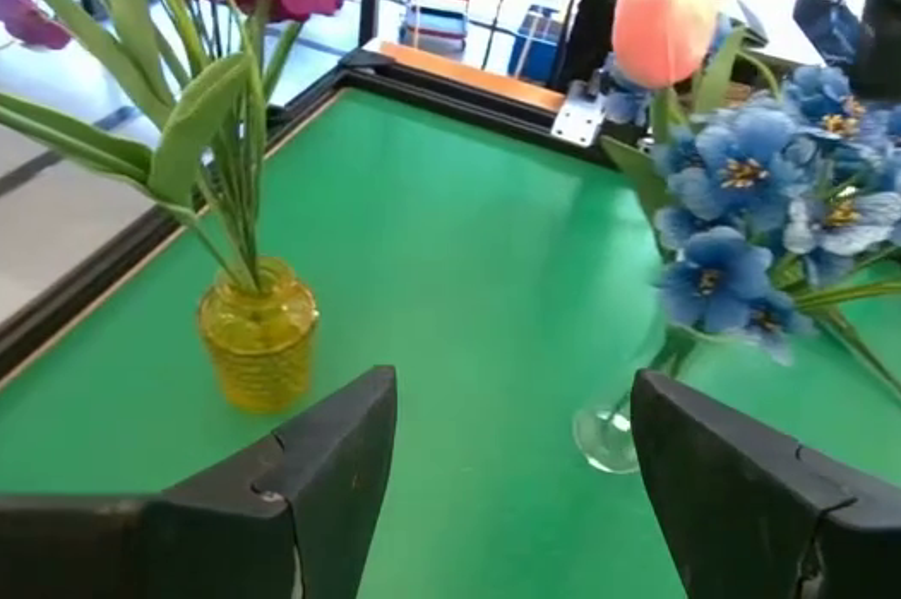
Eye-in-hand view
Once the photo is flipped top to bottom, which side of the frame holds the leaf seen at (211, 94), left or right? left
Assuming identical actual sizes, which would cover fewer pixels: the leaf seen at (211, 94) or the yellow vase seen at (256, 326)? the yellow vase
Would the lens need a longer focus distance for the yellow vase seen at (256, 326) than for the leaf seen at (211, 94)? yes
In top-left-origin pixel coordinates, is the y of the leaf seen at (211, 94) minus the y of the yellow vase seen at (256, 326) positive or negative? negative
If a scanner read this picture from top to bottom, which of the yellow vase seen at (256, 326) or the leaf seen at (211, 94) would get scanned first? the leaf
Suppose a robot drags the yellow vase seen at (256, 326) a little to the left. Relative to the image, is that toward the centre or away from the centre? away from the centre
